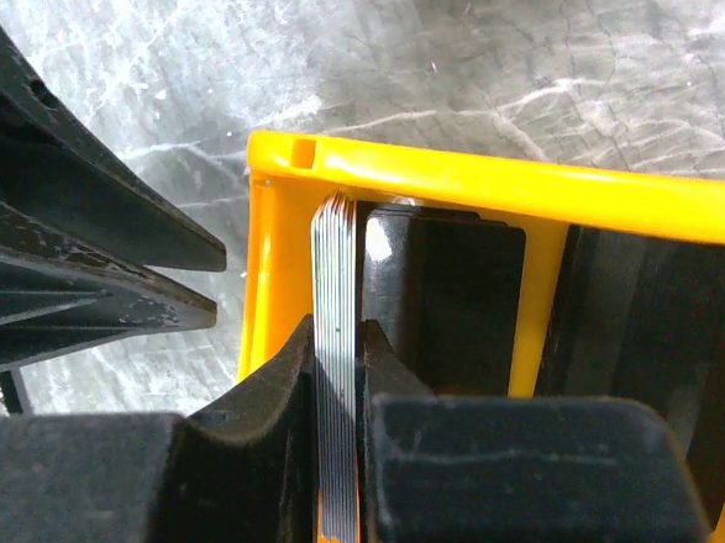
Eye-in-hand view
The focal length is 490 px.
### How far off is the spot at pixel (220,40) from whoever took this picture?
21.9 centimeters.

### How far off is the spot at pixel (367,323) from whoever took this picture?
14.2 centimeters.

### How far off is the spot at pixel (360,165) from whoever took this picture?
11.2 centimeters.

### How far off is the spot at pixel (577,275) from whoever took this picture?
15.3 centimeters.

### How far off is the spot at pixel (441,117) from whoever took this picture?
17.7 centimeters.

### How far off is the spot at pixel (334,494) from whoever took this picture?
11.8 centimeters.

